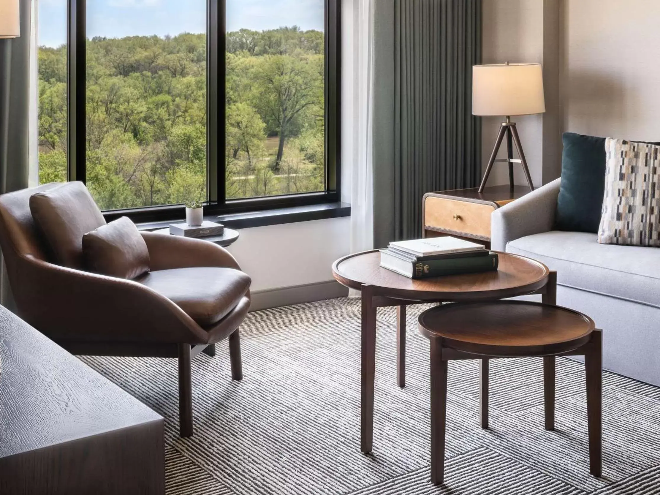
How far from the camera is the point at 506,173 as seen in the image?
4.79 meters

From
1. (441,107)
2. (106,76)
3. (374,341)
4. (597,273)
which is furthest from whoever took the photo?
(441,107)

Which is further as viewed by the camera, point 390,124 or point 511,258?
point 390,124

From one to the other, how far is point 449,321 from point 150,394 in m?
1.26

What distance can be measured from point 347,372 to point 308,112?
1894 millimetres

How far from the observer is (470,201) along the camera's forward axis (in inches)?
162

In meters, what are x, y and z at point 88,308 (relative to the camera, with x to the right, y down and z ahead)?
(-0.82, 0.21, 2.61)

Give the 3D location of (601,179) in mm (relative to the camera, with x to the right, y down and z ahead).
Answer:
(1272, -319, 3636)

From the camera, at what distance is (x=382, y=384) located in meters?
3.11

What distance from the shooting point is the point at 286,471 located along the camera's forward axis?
2.35 m

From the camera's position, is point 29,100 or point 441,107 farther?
point 441,107

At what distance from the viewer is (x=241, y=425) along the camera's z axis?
2.69 m

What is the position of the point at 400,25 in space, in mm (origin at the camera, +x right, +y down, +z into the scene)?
(403, -1274, 4458)

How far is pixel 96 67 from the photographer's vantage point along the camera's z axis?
3.82m

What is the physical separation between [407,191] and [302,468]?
2563mm

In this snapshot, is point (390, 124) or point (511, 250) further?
point (390, 124)

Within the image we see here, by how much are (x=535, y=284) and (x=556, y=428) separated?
546 millimetres

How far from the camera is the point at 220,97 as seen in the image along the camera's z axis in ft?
13.8

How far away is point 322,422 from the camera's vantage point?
272 centimetres

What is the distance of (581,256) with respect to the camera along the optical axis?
10.7ft

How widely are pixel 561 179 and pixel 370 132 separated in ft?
3.82

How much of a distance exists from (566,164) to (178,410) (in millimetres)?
2174

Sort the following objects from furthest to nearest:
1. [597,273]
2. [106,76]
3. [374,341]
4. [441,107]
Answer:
[441,107]
[106,76]
[597,273]
[374,341]
